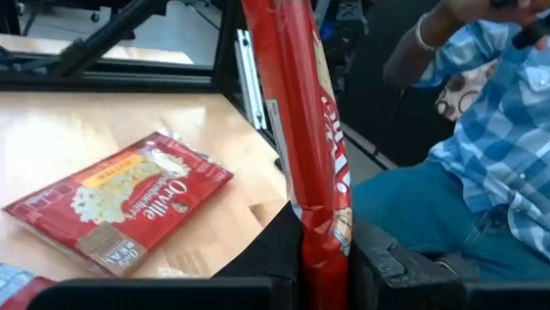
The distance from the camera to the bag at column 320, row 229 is 73 mm.
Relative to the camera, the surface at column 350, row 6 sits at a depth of 594 mm.
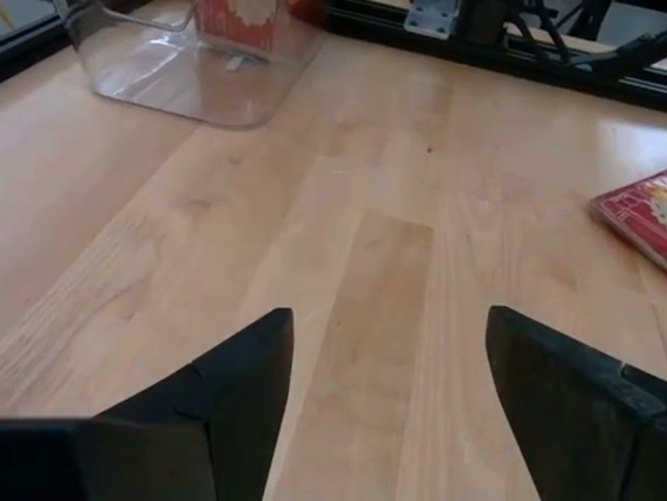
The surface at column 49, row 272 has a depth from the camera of 237 mm.
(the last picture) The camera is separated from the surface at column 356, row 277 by 258 mm.
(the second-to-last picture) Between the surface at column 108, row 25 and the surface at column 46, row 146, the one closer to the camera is the surface at column 46, row 146.
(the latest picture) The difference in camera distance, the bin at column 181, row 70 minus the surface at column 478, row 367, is 172 mm.
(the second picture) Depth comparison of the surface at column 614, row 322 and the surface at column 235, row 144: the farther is the surface at column 235, row 144.
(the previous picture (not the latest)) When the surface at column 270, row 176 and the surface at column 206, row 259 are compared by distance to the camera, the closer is the surface at column 206, row 259.
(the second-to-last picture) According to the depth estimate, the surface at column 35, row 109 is 358 mm from the camera.
